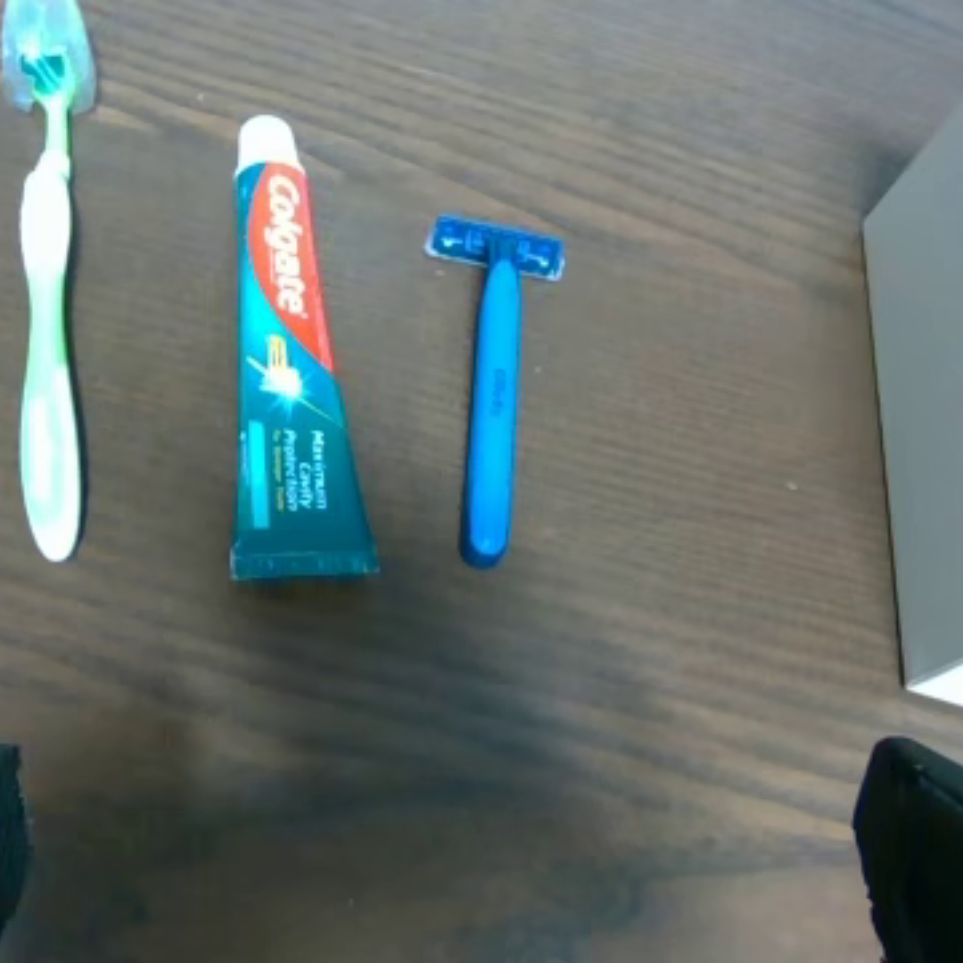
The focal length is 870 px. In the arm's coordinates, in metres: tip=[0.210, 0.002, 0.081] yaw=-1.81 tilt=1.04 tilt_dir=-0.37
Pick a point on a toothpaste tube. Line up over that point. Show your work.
Toothpaste tube: at (303, 536)
Going straight down, the gripper lands at: (319, 900)
Gap right in the picture ≈ -0.010 m
Gap up in the picture ≈ 0.077 m
Picture right, in the arm's axes = (cos(yaw), sin(yaw)) = (cos(-1.81), sin(-1.81)) = (-0.237, -0.972)
Picture up, in the arm's axes = (-sin(yaw), cos(yaw)) = (0.972, -0.237)
Move = gap right × picture right + gap up × picture up = -0.010 × (-0.237, -0.972) + 0.077 × (0.972, -0.237) = (0.077, -0.009) m
New position = tip + move = (0.210, 0.002) + (0.077, -0.009) = (0.287, -0.007) m
Distance to move = √(0.077² + (-0.009)²) = 0.078 m
Lined up already (within 0.02 m)? 0.078 ≥ 0.02, so no
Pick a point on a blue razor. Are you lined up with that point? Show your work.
Blue razor: at (512, 252)
Going straight down, the gripper lands at: (319, 900)
Gap right in the picture ≈ 0.045 m
Gap up in the picture ≈ 0.182 m
Picture right, in the arm's axes = (cos(yaw), sin(yaw)) = (cos(-1.81), sin(-1.81)) = (-0.237, -0.972)
Picture up, in the arm's axes = (-sin(yaw), cos(yaw)) = (0.972, -0.237)
Move = gap right × picture right + gap up × picture up = 0.045 × (-0.237, -0.972) + 0.182 × (0.972, -0.237) = (0.166, -0.087) m
New position = tip + move = (0.210, 0.002) + (0.166, -0.087) = (0.376, -0.085) m
Distance to move = √(0.166² + (-0.087)²) = 0.187 m
Lined up (within 0.02 m)? 0.187 ≥ 0.02, so no
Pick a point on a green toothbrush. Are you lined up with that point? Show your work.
Green toothbrush: at (49, 54)
Going straight down, the gripper lands at: (319, 900)
Gap right in the picture ≈ -0.100 m
Gap up in the picture ≈ 0.225 m
Picture right, in the arm's axes = (cos(yaw), sin(yaw)) = (cos(-1.81), sin(-1.81)) = (-0.237, -0.972)
Picture up, in the arm's axes = (-sin(yaw), cos(yaw)) = (0.972, -0.237)
Move = gap right × picture right + gap up × picture up = -0.100 × (-0.237, -0.972) + 0.225 × (0.972, -0.237) = (0.242, 0.044) m
New position = tip + move = (0.210, 0.002) + (0.242, 0.044) = (0.452, 0.046) m
Distance to move = √(0.242² + 0.044²) = 0.246 m
Lined up (within 0.02 m)? 0.246 ≥ 0.02, so no
